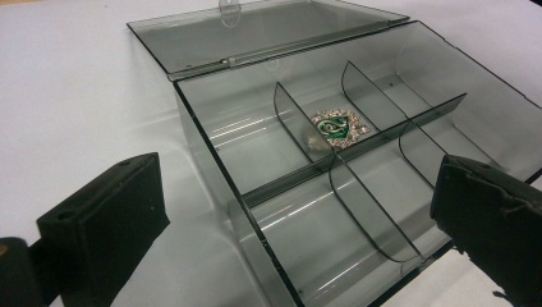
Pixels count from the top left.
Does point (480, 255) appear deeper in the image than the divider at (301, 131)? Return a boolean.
false
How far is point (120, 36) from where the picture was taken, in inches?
8.5 inches
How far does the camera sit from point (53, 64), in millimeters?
189 millimeters
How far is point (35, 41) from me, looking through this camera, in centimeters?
20.0 centimeters
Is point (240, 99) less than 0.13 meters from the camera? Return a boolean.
false
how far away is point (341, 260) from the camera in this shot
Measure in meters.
0.138 meters
